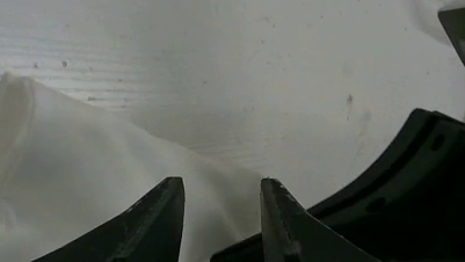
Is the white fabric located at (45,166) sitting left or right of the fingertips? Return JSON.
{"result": "left"}
